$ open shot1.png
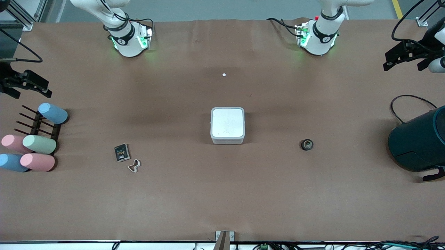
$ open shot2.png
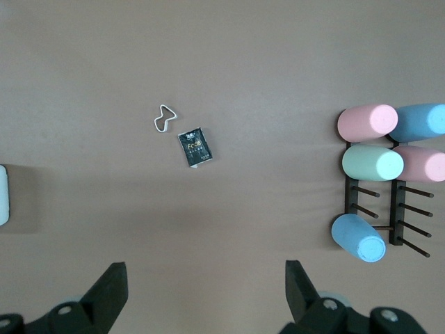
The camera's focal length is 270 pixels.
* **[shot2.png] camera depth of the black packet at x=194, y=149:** 22.8 in
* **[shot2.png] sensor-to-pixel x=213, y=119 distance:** 23.6 in
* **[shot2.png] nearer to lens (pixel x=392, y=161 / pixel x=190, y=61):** pixel x=392, y=161
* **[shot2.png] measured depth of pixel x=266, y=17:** 22.8 in
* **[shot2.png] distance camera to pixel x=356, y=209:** 23.7 in
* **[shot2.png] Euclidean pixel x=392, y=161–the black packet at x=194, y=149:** 14.9 in
